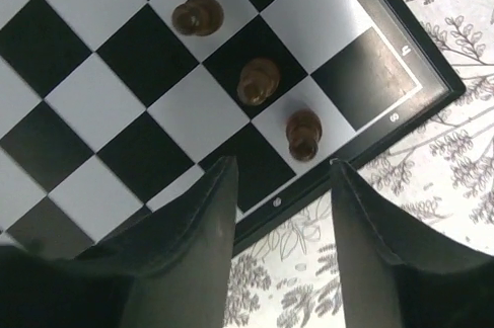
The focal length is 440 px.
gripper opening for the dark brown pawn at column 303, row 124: 0.013 m
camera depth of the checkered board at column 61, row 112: 0.186 m
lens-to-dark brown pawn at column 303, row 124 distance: 0.175 m
